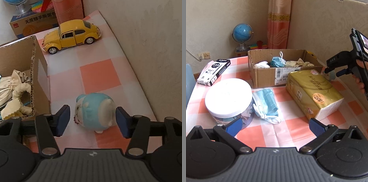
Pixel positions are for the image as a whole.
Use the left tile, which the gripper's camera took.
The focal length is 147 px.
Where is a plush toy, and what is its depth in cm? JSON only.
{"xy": [96, 112], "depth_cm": 15.4}
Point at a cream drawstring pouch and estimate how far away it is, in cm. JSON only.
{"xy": [6, 90], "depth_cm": 19.0}
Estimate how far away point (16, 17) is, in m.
0.826
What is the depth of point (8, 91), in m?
0.191
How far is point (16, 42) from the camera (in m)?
0.208
